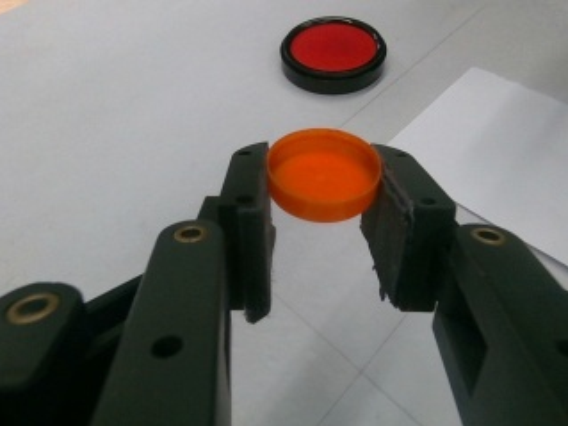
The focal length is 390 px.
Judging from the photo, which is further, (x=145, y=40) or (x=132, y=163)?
(x=145, y=40)

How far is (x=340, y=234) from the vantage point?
18.5 centimetres

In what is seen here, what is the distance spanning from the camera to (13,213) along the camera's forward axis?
202 mm

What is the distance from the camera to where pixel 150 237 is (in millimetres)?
189

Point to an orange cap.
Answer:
(323, 173)

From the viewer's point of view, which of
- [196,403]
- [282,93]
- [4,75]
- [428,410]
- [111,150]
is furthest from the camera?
[4,75]

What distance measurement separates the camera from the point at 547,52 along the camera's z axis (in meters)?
0.255

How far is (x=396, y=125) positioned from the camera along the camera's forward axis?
22.4cm

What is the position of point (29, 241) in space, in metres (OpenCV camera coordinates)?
(-0.125, 0.014, 0.192)

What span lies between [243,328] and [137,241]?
6.9 centimetres

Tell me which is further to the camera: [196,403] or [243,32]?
[243,32]

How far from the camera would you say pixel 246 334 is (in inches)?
6.29

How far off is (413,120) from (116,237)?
0.574 feet

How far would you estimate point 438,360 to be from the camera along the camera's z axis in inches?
5.84

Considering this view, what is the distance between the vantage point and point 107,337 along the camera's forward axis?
2.55 inches

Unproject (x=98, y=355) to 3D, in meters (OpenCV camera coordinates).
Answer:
(-0.029, 0.022, 0.061)

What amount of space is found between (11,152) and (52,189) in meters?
0.045

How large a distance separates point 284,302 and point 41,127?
0.619ft
